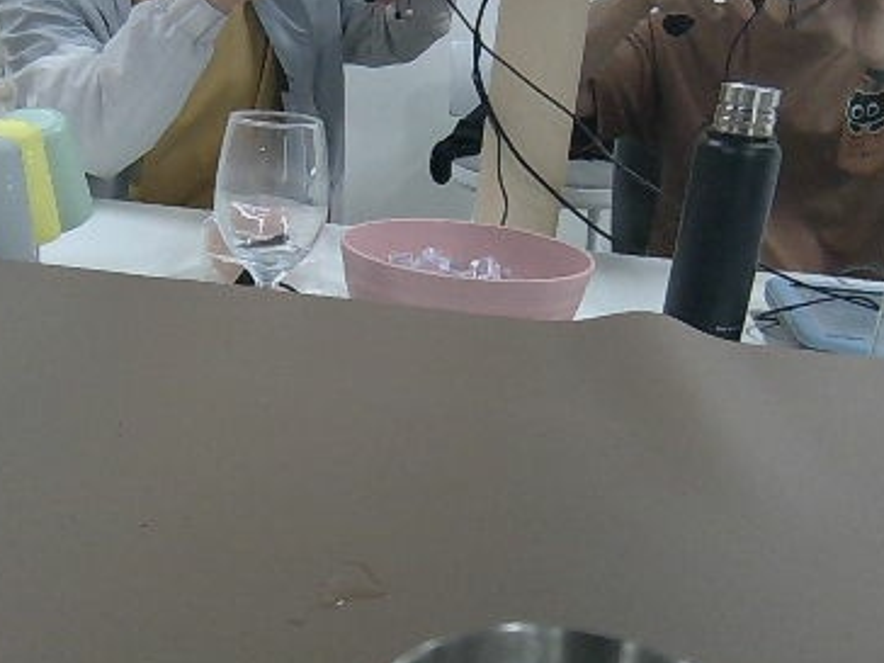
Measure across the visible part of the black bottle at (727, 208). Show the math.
Actual size ≈ 6.7 cm
Opposite edges: (686, 200), (767, 217)
Size in the image = √((767 - 686)² + (217 - 200)²) = 83 px
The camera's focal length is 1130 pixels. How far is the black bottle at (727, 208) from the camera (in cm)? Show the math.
Depth = focal length · actual size / size in the image = 1130 · 6.7 / 83 = 91.2 cm
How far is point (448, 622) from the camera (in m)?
0.355
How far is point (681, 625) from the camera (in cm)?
36.6
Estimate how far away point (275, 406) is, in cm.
51.4
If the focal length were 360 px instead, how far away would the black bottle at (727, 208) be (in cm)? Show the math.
Depth = focal length · actual size / size in the image = 360 · 6.7 / 83 = 29.1 cm
